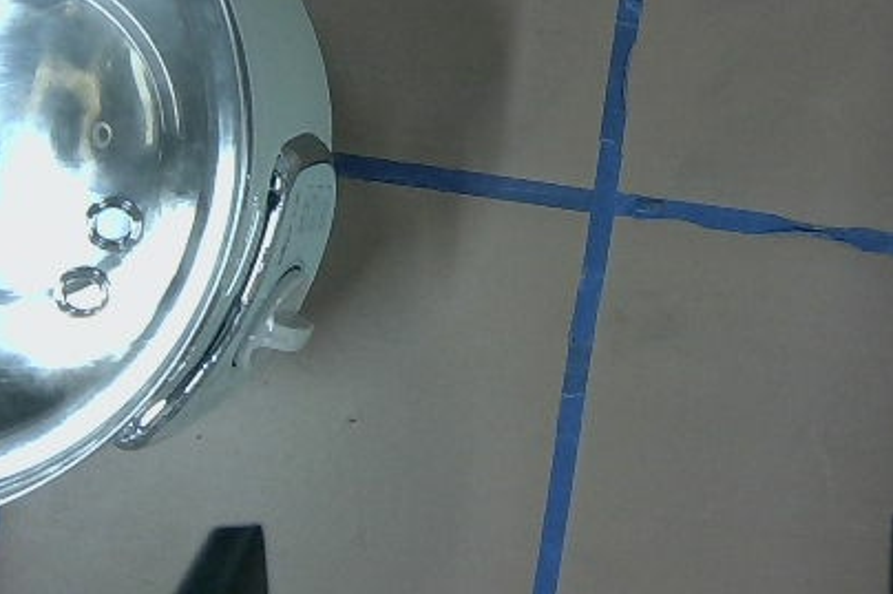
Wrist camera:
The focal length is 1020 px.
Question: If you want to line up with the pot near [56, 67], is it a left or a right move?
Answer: left

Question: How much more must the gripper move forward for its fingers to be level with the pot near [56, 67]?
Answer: 9.8 in

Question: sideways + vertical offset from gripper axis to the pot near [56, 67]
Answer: left 7.3 in; up 3.0 in

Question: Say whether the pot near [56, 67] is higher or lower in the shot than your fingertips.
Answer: higher

